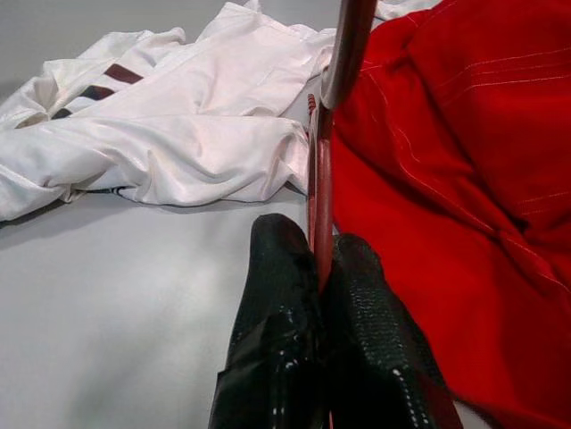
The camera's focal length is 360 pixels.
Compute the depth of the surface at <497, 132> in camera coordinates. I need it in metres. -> 0.204 metres.
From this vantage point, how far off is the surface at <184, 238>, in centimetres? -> 21.6 centimetres.
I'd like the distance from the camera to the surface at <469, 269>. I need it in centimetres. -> 19.0 centimetres.
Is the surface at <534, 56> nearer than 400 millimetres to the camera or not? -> Yes.
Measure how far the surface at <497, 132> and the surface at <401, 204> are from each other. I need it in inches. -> 2.6 inches.
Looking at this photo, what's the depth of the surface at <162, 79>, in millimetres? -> 345 millimetres.
